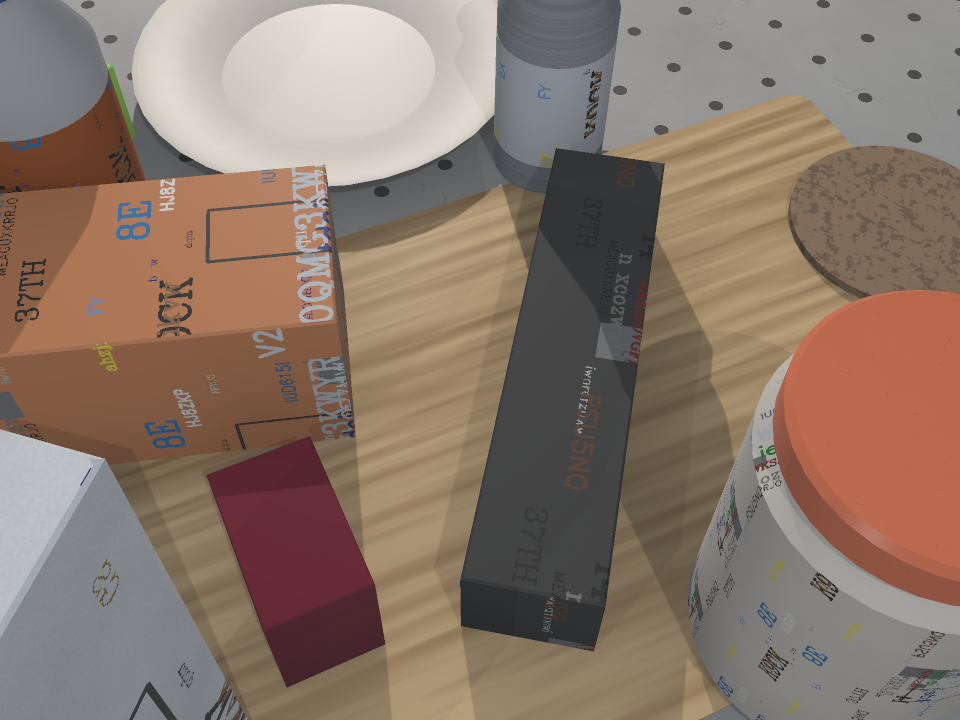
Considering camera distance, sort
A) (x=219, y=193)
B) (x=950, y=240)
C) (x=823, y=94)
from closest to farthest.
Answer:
(x=219, y=193), (x=950, y=240), (x=823, y=94)

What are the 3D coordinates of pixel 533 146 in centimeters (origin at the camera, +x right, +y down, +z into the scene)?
(2.2, -8.6, 43.1)

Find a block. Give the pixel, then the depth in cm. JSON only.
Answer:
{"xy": [298, 560], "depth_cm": 30.2}

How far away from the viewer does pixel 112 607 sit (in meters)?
0.187

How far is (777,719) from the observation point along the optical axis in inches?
12.04

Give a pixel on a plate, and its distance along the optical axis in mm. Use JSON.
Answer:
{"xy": [317, 82], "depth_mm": 487}

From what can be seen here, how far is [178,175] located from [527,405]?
206 millimetres

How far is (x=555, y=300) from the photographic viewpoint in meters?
0.370

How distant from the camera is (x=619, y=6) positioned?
1.312ft

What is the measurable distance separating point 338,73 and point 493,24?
0.248 feet

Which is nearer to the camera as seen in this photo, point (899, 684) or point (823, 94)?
point (899, 684)

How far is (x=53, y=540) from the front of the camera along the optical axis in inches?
6.41

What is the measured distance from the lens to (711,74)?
0.498m

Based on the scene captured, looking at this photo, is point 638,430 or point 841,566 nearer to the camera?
point 841,566

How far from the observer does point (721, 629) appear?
0.999 feet

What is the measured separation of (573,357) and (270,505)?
0.111 meters

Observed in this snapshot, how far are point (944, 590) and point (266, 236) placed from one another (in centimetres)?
22.4

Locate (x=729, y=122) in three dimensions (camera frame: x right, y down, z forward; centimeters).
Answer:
(11.2, -10.6, 47.8)

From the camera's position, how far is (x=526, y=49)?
15.56 inches
